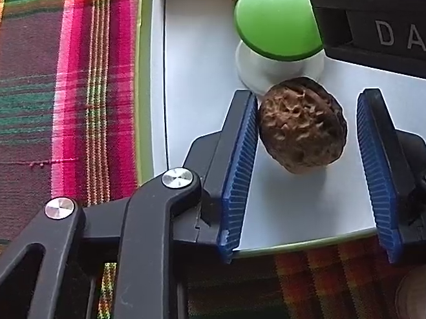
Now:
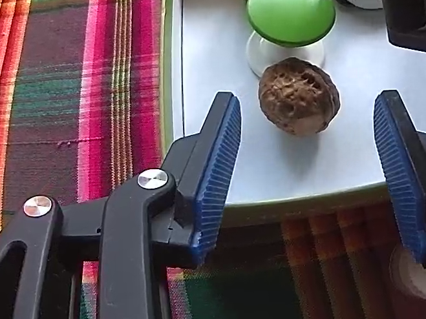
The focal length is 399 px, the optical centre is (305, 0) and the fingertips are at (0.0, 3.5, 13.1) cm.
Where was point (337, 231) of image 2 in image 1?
[339, 265]
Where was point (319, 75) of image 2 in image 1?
[320, 96]
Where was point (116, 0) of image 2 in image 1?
[93, 4]
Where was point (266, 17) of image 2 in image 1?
[256, 25]
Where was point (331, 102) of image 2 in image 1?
[338, 128]
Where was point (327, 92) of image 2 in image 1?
[330, 114]
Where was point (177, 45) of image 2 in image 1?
[157, 54]
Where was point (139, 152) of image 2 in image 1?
[117, 176]
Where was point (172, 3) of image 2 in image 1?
[152, 7]
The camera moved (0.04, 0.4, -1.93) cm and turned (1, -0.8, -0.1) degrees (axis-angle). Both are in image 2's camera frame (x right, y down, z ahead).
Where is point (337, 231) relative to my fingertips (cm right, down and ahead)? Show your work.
Match in image 1: (339, 265)
Lens distortion: too large to triangulate
Estimated depth ≈ 12.5 cm
Right of the camera ≈ 1.2 cm
Down from the camera ≈ 8.2 cm
Offset = (right, down, depth) - fingertips = (1.2, 8.2, 12.5) - (0.0, 3.5, 13.1) = (1.2, 4.7, -0.6) cm
Is that point where the fingertips would close? no
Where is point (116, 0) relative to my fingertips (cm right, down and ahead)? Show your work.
Match in image 1: (93, 4)
Lens distortion: too large to triangulate
Estimated depth ≈ 18.4 cm
Right of the camera ≈ -9.5 cm
Down from the camera ≈ 0.0 cm
Offset = (right, down, depth) - fingertips = (-9.5, 0.0, 18.4) - (0.0, 3.5, 13.1) = (-9.5, -3.5, 5.3) cm
Is that point where the fingertips would close? no
